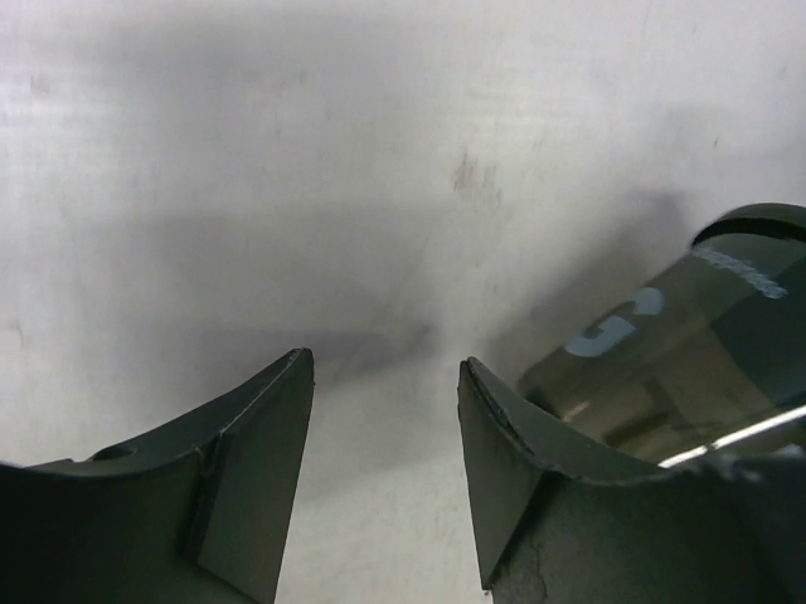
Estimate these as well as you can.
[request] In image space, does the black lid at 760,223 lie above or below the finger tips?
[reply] above
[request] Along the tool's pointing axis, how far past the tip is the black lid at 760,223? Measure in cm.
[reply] 3.1 cm
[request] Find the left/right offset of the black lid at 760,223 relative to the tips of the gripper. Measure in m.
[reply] 0.111 m right
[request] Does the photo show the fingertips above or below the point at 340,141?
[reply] below
